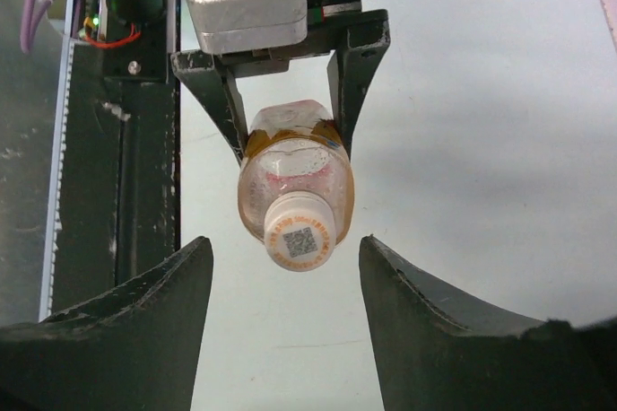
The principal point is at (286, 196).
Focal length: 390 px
Suppose the camera sits at the origin with axes x forward, y right, z down. Where, in mm, is the yellow-labelled bottle? Answer: (180, 4, -7)
